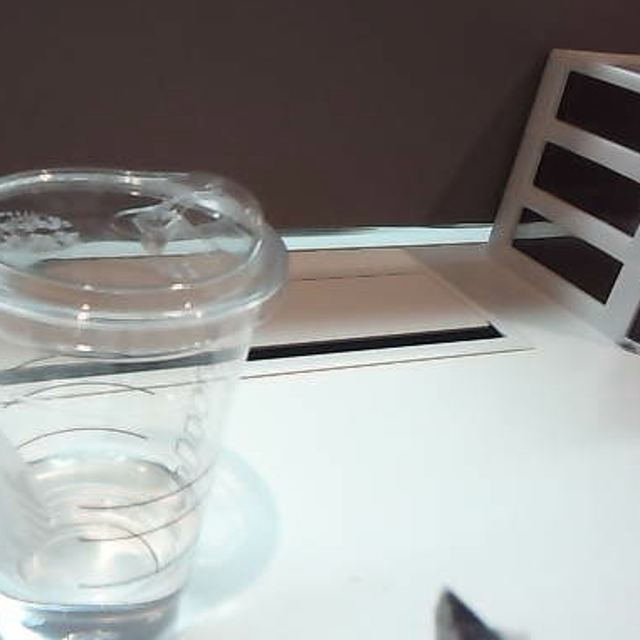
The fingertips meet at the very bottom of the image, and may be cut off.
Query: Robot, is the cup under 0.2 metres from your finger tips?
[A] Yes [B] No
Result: [A]
